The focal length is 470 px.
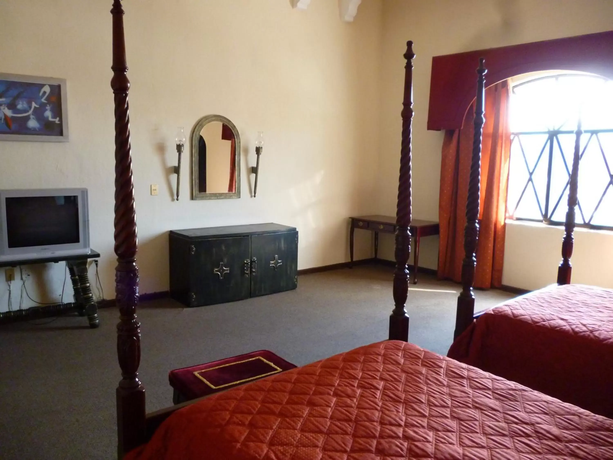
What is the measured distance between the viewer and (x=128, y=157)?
1.47 m

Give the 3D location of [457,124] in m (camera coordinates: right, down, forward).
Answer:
(1.58, -1.10, 4.93)

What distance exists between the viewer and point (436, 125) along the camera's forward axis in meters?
5.11

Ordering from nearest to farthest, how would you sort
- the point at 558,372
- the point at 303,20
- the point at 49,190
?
the point at 558,372, the point at 49,190, the point at 303,20

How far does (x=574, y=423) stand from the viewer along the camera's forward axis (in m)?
1.37

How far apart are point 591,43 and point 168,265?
418 centimetres

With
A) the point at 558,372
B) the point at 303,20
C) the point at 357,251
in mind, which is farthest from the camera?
the point at 357,251

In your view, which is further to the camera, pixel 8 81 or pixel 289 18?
pixel 289 18

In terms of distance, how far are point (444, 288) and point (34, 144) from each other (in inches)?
157

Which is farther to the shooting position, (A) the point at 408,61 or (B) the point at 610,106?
(B) the point at 610,106

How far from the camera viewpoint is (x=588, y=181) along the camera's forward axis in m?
4.45

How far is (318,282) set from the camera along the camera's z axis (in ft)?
17.0

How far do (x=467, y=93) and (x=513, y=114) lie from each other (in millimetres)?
511

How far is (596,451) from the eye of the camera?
1.25 metres

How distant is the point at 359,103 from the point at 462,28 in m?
1.40

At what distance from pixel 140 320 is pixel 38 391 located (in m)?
1.20

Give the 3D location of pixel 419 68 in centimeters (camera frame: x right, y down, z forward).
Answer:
(131, -187, 547)

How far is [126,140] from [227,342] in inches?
87.4

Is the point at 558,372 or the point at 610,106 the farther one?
the point at 610,106

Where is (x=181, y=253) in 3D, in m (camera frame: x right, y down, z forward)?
(-1.11, 0.21, 4.20)

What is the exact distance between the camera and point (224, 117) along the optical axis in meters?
4.62

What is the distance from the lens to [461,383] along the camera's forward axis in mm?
1589

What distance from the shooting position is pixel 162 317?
3881 mm
